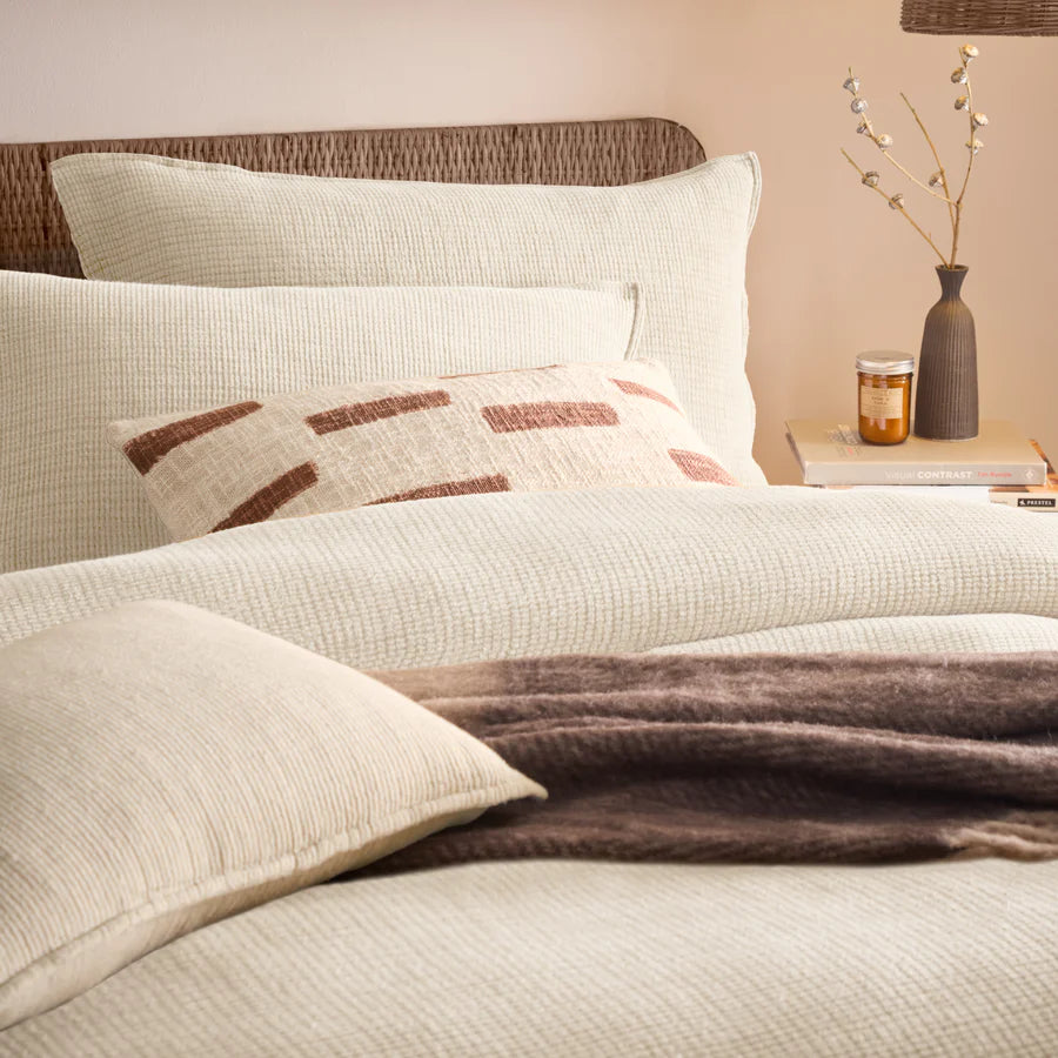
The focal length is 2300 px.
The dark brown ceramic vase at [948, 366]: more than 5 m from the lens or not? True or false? False
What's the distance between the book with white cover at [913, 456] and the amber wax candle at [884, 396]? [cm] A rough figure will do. I get 7 cm.
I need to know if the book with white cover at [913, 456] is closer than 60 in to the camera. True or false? False
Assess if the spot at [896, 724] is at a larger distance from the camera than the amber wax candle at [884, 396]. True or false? False
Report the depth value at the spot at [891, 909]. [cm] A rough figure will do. About 139 cm.
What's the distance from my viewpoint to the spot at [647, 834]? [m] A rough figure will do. I'd estimate 1.44 m.
